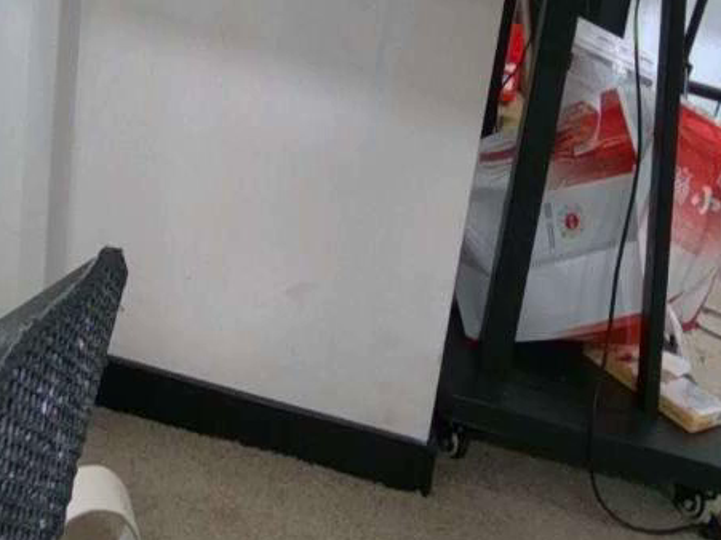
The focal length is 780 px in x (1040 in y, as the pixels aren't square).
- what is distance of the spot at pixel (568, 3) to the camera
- The distance between the lens and the spot at pixel (568, 3) is 87.8 centimeters.
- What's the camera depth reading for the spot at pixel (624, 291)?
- The spot at pixel (624, 291) appears at a camera distance of 100.2 centimeters.
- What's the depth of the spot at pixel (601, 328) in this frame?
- In this image, the depth of the spot at pixel (601, 328) is roughly 101.2 centimeters.
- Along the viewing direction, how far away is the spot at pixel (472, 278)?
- The camera sees the spot at pixel (472, 278) at a depth of 100.5 centimeters.
